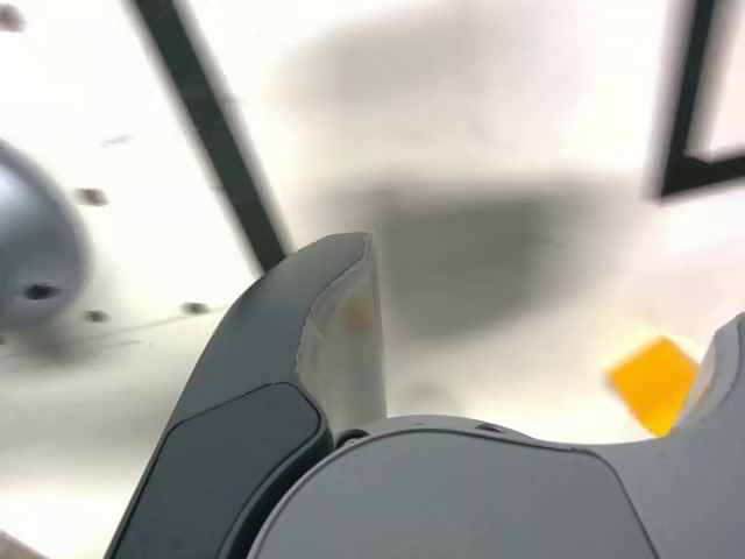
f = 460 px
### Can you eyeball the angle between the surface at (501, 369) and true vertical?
Approx. 90°

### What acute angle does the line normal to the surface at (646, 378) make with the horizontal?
Approx. 3°

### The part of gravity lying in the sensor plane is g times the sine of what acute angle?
Approx. 37°

